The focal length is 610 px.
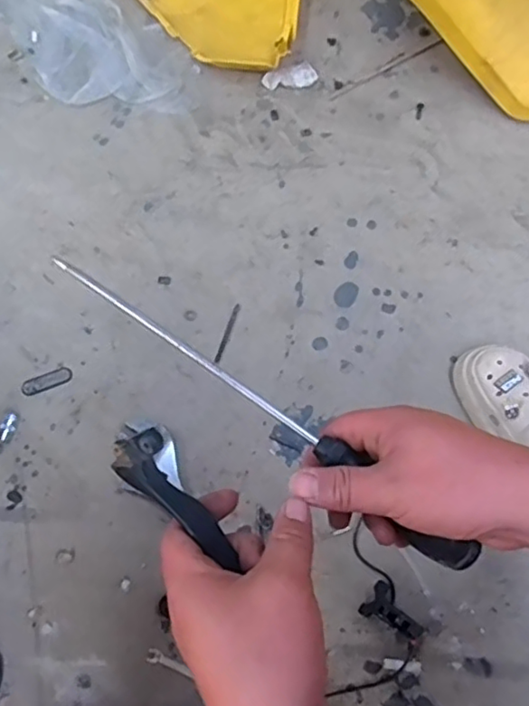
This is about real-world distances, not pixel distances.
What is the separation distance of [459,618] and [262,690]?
0.59 meters

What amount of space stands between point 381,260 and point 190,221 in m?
0.30

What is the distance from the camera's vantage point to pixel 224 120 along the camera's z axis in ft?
3.33

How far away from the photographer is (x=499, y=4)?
90.4 cm

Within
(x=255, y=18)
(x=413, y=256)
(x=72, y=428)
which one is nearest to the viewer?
(x=72, y=428)

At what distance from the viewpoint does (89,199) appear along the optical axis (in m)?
0.96

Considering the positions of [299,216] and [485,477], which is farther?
[299,216]

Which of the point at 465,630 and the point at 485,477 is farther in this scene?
the point at 465,630

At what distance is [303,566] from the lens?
303 millimetres

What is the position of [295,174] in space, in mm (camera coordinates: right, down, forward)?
(49, -279, 978)

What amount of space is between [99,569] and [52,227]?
1.673ft

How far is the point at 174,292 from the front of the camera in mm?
916

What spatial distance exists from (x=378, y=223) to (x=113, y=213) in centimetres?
40.8

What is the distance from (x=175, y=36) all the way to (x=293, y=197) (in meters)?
0.36

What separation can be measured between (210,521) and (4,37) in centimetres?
103.3

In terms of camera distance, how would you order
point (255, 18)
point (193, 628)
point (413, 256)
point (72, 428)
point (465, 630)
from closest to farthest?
1. point (193, 628)
2. point (465, 630)
3. point (72, 428)
4. point (413, 256)
5. point (255, 18)

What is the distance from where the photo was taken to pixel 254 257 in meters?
0.93

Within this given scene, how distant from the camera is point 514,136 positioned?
99.7 centimetres

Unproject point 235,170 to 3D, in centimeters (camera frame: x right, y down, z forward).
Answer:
(-4.5, -28.5, 98.1)

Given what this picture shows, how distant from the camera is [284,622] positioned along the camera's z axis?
10.72 inches

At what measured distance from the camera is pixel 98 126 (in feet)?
3.30

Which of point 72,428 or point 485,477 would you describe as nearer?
point 485,477

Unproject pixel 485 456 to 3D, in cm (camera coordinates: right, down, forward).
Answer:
(11.2, 5.3, 30.4)
